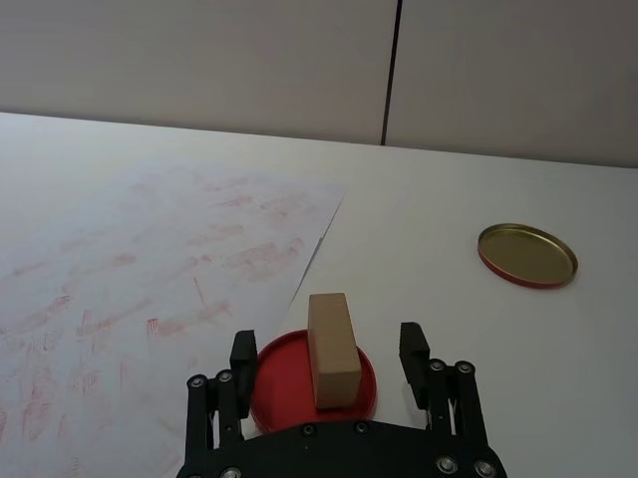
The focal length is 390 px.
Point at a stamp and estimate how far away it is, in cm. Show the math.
Pixel: (332, 349)
Endpoints: (326, 293), (340, 407)
Size in pixels = sqrt((340 - 326)^2 + (407 - 293)^2) = 115 px
Real size ≈ 5.3 cm
Depth = focal length * real size / size in pixels = 390 * 5.3 / 115 = 18.0 cm
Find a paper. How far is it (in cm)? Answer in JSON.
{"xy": [150, 279], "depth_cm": 25.9}
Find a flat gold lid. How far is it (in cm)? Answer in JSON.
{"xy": [525, 256], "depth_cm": 28.5}
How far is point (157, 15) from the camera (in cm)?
37.6
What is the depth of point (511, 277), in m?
0.264
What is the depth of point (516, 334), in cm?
23.3
